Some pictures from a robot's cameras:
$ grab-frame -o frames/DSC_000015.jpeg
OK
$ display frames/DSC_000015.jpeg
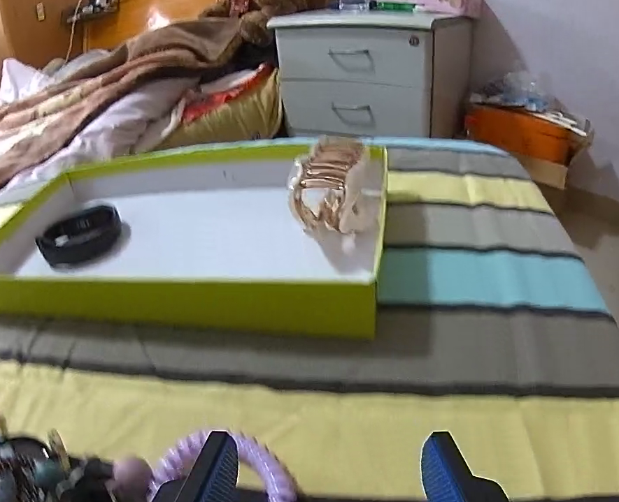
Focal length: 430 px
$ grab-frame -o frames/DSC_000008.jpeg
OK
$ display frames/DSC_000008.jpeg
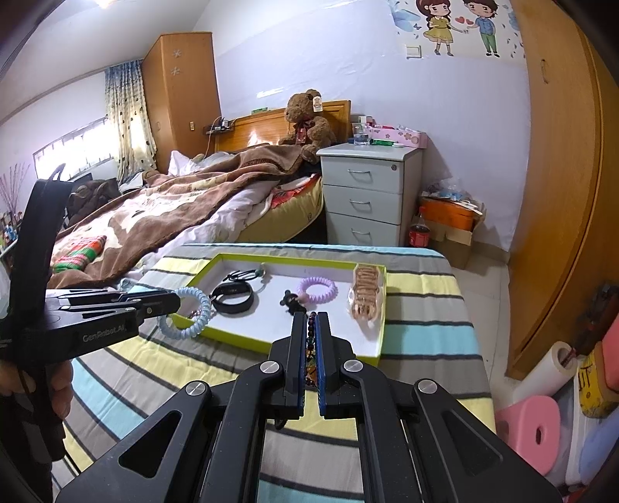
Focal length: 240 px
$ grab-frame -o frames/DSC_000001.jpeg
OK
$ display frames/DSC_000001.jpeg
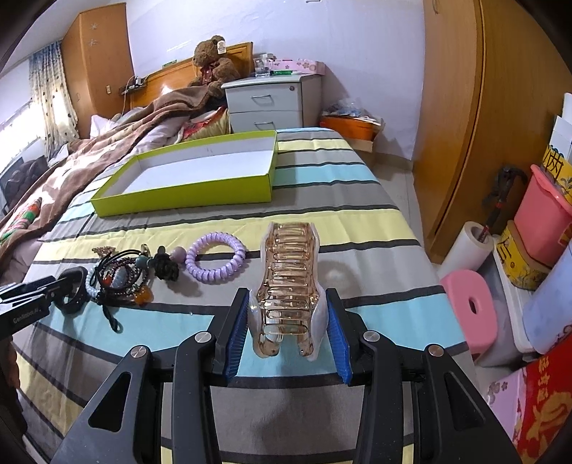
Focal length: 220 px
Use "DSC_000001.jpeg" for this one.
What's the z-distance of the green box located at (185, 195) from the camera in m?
0.230 meters
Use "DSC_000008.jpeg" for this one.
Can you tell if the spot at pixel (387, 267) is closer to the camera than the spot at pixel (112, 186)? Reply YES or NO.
YES
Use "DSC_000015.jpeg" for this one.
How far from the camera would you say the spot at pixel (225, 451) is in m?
0.098 meters
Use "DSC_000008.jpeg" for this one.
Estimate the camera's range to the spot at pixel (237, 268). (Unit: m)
0.396 meters
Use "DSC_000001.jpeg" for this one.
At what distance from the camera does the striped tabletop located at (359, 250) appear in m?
0.178 meters
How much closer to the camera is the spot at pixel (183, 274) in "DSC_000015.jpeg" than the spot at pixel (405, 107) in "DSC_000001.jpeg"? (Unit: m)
0.809 meters
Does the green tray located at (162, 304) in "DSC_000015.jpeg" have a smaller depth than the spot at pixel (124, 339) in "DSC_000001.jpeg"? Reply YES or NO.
NO
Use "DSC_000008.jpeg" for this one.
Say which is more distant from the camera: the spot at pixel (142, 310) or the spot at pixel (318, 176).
The spot at pixel (318, 176)
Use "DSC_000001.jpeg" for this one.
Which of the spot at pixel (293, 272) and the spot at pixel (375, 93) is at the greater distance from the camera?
The spot at pixel (375, 93)
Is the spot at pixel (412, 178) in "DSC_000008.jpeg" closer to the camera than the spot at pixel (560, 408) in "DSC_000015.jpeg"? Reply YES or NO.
NO
